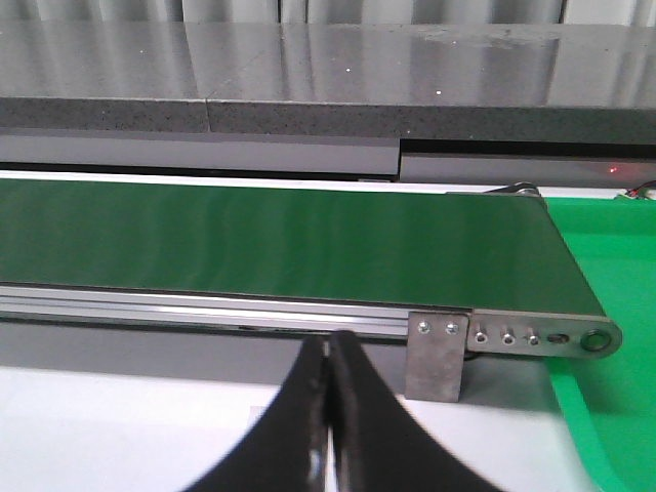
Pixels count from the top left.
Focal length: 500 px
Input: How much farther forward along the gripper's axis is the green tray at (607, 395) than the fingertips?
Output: Around 158 millimeters to go.
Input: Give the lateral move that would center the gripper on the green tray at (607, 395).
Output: 172 millimeters to the right, more or less.
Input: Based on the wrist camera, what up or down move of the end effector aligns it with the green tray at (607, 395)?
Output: I'd say 132 millimeters down.
